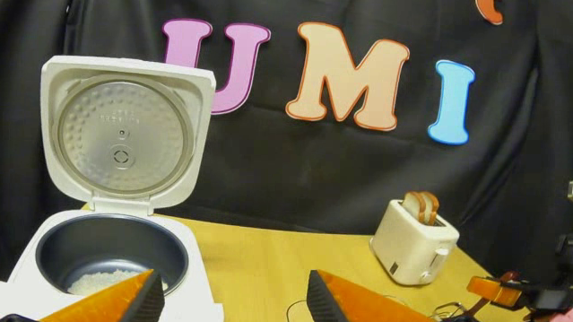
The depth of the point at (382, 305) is ten centimetres.
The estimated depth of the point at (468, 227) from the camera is seventy-nine centimetres.
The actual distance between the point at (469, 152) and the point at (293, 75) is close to sixty centimetres.
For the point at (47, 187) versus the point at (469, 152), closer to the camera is the point at (47, 187).
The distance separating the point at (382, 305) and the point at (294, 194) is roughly seventy-one centimetres.
